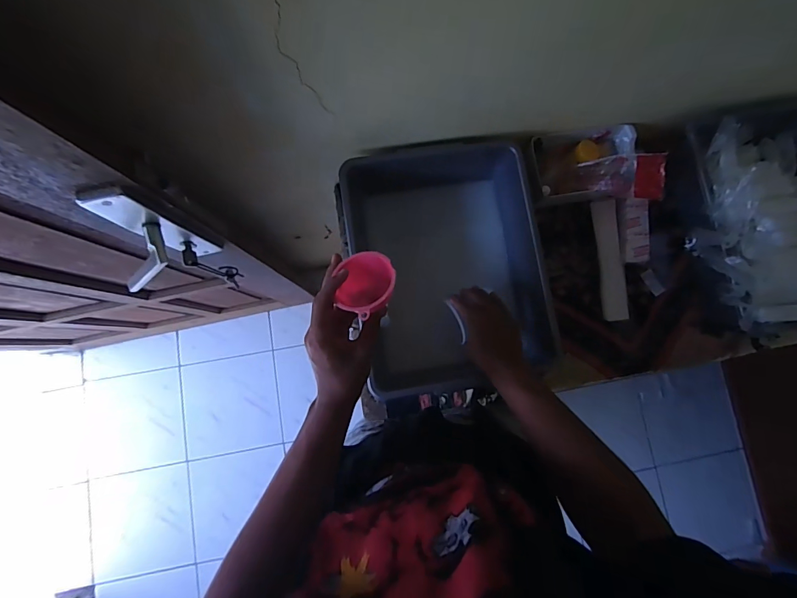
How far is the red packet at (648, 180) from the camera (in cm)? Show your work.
Endpoints: (651, 153), (647, 200)
Real size ≈ 7.7 cm
Apparent size = √((651 − 647)² + (200 − 153)²) = 47 px
Focal length ≈ 410 px
Depth = focal length × real size / apparent size = 410 × 7.7 / 47 = 67.2 cm
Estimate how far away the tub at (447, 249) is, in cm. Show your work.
Endpoints: (420, 143), (468, 388)
Real size ≈ 42.6 cm
Apparent size = √((468 − 420)² + (388 − 143)²) = 250 px
Depth = focal length × real size / apparent size = 410 × 42.6 / 250 = 69.9 cm
